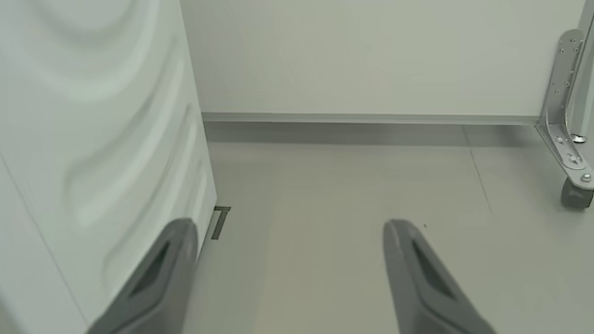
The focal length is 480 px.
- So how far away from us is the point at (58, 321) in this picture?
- 33.5 centimeters
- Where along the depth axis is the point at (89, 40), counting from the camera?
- 40.2 centimeters
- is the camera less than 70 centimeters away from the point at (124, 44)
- yes
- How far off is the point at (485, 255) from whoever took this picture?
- 71.4 centimeters
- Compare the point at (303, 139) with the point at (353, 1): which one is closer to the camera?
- the point at (353, 1)
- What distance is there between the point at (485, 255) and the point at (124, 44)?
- 56.9 centimeters
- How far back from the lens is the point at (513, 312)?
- 62.4 centimeters
